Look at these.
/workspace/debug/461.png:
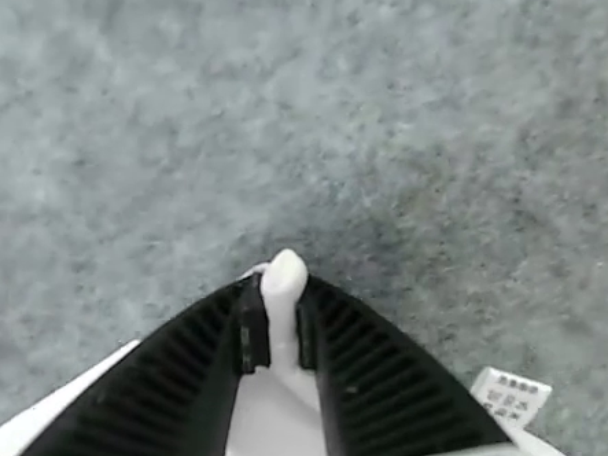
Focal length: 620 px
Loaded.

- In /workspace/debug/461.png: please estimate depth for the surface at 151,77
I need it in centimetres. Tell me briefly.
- The depth at the surface at 151,77 is 9.8 cm.
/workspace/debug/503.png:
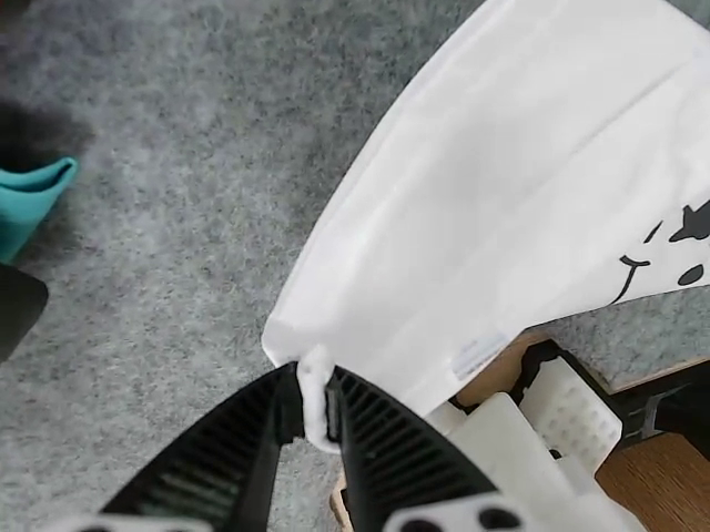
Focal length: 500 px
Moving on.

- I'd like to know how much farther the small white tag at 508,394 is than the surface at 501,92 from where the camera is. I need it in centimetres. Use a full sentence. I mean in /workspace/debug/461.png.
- The small white tag at 508,394 is more remote from the camera than the surface at 501,92 by 2.8 cm.
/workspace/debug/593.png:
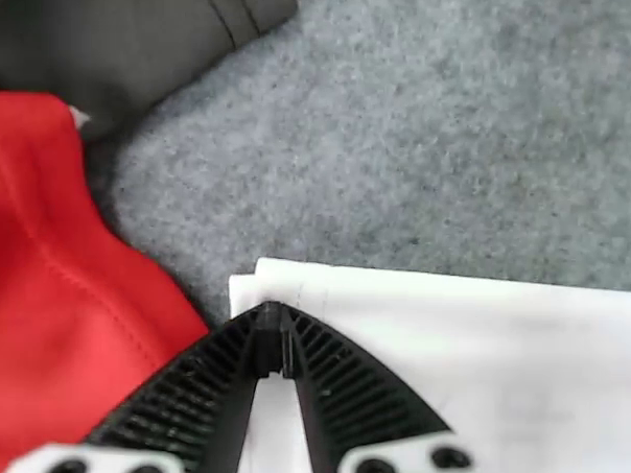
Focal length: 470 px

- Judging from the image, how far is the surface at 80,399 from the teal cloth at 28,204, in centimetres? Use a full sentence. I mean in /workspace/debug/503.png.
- The direct distance between the surface at 80,399 and the teal cloth at 28,204 works out to 9.1 cm.
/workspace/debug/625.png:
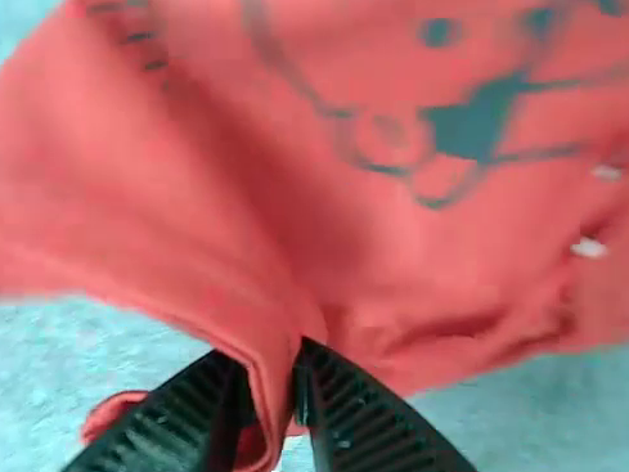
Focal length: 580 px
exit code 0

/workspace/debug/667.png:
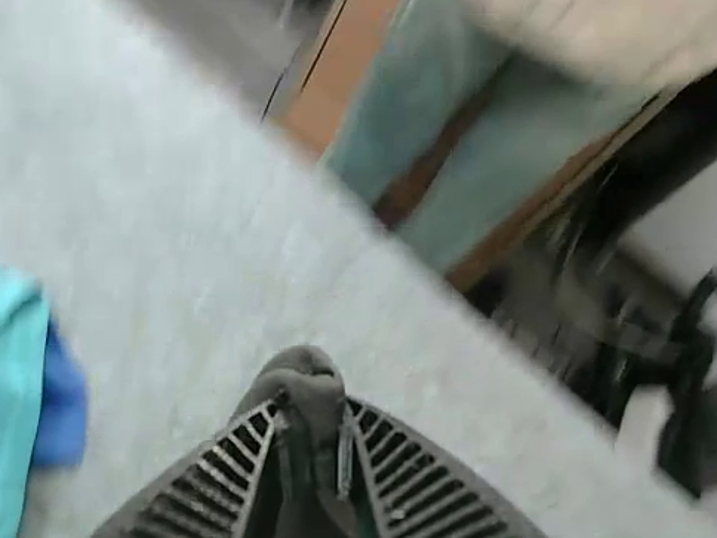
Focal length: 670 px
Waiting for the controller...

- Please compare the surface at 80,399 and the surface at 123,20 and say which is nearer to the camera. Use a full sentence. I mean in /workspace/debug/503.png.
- Between the surface at 80,399 and the surface at 123,20, the one more in the foreground is the surface at 123,20.
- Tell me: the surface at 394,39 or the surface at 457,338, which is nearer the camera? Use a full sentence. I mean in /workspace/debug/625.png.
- When the surface at 394,39 and the surface at 457,338 are compared by distance to the camera, the closer is the surface at 394,39.
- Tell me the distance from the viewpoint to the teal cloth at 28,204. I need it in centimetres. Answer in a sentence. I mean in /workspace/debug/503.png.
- The distance from the camera to the teal cloth at 28,204 comes out to 12.4 cm.
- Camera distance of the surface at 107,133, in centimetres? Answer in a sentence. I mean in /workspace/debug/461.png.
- The distance from the camera to the surface at 107,133 comes out to 10.1 cm.
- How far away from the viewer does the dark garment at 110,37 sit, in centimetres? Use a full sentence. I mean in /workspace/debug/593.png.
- Looking through the camera, the dark garment at 110,37 is about 10.1 cm away.
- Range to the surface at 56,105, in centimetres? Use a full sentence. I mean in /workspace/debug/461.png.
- Measured from the camera, the surface at 56,105 is 9.8 cm away.
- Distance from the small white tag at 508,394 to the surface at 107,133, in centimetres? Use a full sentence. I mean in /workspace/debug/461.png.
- Measured point to point, the surface at 107,133 and the small white tag at 508,394 are 9.4 cm apart.
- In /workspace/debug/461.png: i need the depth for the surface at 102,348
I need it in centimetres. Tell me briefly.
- The surface at 102,348 is at a depth of 11.8 cm.
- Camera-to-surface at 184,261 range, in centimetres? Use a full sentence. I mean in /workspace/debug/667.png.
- Along the camera's viewing axis, the surface at 184,261 is 44.3 cm out.
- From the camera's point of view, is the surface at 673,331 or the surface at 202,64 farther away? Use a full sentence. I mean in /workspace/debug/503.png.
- Between the surface at 202,64 and the surface at 673,331, the object deeper in the scene is the surface at 673,331.
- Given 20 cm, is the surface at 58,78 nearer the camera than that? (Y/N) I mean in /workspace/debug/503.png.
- Y.
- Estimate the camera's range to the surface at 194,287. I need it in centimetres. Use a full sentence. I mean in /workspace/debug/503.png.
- Along the camera's viewing axis, the surface at 194,287 is 16.8 cm out.
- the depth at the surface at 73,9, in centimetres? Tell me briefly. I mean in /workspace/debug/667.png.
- The surface at 73,9 sits 49.5 cm from the camera.
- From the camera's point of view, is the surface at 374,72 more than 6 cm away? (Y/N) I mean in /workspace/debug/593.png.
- Y.
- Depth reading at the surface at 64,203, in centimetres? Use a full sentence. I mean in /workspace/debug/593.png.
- The camera sees the surface at 64,203 at a depth of 10.0 cm.
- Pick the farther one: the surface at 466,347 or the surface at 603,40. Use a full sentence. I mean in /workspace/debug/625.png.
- Between the surface at 603,40 and the surface at 466,347, the one that lies farther from the camera is the surface at 466,347.
